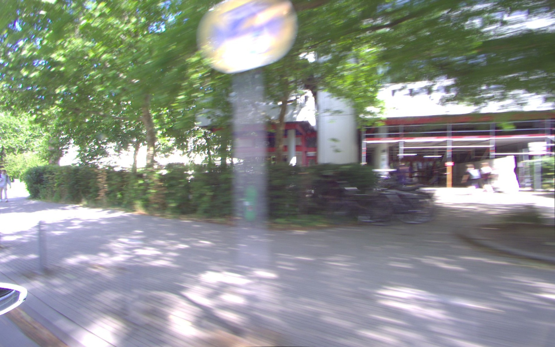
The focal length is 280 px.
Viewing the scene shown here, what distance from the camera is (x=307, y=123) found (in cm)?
2265

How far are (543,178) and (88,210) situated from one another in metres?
22.9

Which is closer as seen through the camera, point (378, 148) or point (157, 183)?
point (157, 183)

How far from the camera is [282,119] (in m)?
16.4

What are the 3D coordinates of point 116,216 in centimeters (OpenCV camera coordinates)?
(-563, 127, 992)

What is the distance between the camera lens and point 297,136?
86.0 feet

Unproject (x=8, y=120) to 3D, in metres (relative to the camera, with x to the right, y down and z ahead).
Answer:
(-49.09, -10.18, 51.74)

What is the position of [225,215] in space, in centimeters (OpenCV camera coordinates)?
(-167, 114, 915)

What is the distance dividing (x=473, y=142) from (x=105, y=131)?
1113 inches

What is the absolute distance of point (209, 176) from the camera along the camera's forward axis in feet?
30.8

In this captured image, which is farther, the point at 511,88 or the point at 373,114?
the point at 373,114

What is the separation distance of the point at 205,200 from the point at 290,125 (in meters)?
14.8

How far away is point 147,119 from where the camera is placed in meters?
15.1

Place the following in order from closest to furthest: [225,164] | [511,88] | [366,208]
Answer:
[511,88] < [366,208] < [225,164]

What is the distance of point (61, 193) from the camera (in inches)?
631

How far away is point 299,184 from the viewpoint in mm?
8056

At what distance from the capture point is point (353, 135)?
985 inches

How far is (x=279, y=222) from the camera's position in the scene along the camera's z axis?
7969mm

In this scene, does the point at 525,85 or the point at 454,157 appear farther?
the point at 454,157

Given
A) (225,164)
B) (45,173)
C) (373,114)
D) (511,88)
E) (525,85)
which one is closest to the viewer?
(525,85)

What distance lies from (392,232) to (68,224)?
9.09 metres

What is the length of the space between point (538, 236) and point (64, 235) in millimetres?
10192

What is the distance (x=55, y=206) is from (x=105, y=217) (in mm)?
6346
